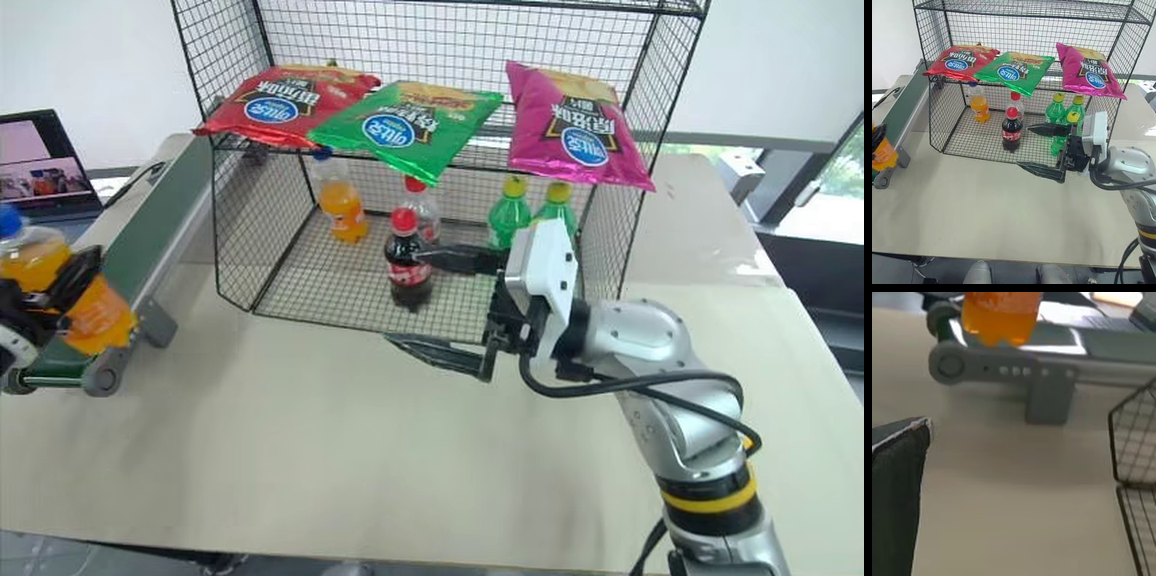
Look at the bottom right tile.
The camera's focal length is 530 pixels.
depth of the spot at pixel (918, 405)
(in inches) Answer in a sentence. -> It's roughly 19.5 inches from the lens.
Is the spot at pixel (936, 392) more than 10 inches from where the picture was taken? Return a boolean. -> True
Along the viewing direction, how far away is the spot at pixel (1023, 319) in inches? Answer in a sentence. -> That's 17.4 inches.
